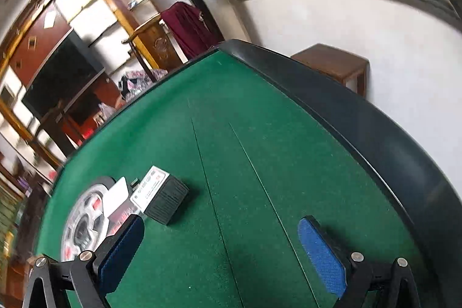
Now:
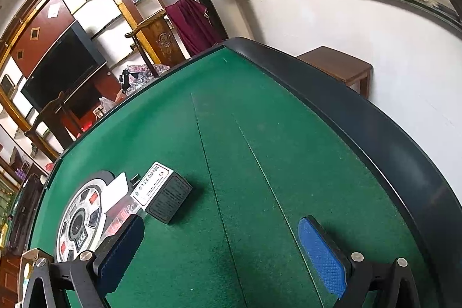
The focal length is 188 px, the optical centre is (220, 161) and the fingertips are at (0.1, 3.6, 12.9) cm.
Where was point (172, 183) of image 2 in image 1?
[169, 185]
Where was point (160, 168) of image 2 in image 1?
[157, 171]
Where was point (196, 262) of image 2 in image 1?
[193, 261]
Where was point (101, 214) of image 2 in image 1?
[104, 218]
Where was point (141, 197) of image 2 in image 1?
[140, 200]
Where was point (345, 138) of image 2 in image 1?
[337, 136]
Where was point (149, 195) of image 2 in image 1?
[147, 198]
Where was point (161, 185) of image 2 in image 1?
[158, 188]
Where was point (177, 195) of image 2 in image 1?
[174, 197]
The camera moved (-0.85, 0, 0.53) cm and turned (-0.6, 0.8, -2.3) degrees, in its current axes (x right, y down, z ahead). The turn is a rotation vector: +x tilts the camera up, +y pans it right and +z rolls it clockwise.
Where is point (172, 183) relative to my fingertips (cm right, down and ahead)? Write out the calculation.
Match in image 1: (169, 185)
Lens distortion: small
Without the rotation = (169, 185) rotated by (0.6, -0.8, 2.3) degrees = (165, 181)
Parallax in x = 165 − 172 = -7 px, too small to triangulate
Depth by eye ≈ 16.8 cm
Right of the camera = (x − centre x) × depth / focal length = (172 − 220) × 16.8 / 188 = -4.3 cm
Down from the camera = (y − centre y) × depth / focal length = (183 − 161) × 16.8 / 188 = 2.0 cm
Offset = (right, down, depth) − fingertips = (-4.3, 2.0, 16.8) − (0.1, 3.6, 12.9) = (-4.4, -1.6, 3.9) cm
Would the fingertips close on that exact spot? no
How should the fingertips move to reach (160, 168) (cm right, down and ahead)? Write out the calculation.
Match in image 1: (157, 171)
Lens distortion: small
Without the rotation = (157, 171) rotated by (0.6, -0.8, 2.3) degrees = (154, 166)
Parallax in x = 154 − 160 = -6 px, too small to triangulate
Depth by eye ≈ 17.3 cm
Right of the camera ≈ -5.7 cm
Down from the camera ≈ 0.6 cm
Offset = (right, down, depth) − fingertips = (-5.7, 0.6, 17.3) − (0.1, 3.6, 12.9) = (-5.8, -3.0, 4.4) cm
Would the fingertips close on that exact spot? no
